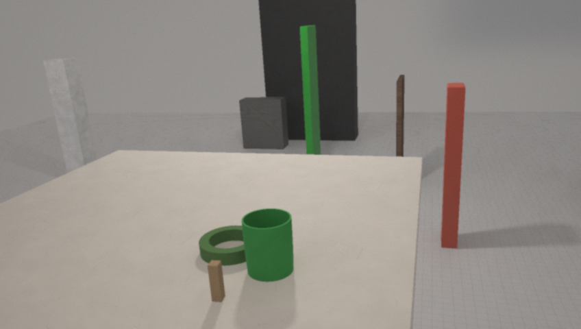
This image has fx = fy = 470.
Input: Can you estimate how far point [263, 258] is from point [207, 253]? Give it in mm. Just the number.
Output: 126
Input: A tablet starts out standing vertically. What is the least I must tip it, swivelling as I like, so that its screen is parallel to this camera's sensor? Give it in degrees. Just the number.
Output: 17
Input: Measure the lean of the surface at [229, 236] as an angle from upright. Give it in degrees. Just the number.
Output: 0
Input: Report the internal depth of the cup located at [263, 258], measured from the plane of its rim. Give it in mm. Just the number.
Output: 89
